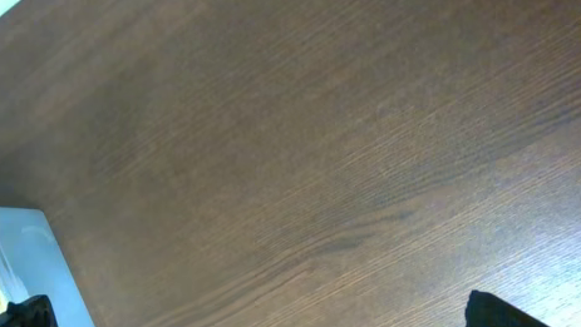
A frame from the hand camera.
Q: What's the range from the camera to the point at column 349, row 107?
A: Roughly 0.381 meters.
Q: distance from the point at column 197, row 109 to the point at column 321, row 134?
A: Roughly 0.125 meters.
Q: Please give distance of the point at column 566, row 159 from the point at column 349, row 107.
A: Roughly 0.180 meters.
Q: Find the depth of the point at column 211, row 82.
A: Roughly 0.400 meters.
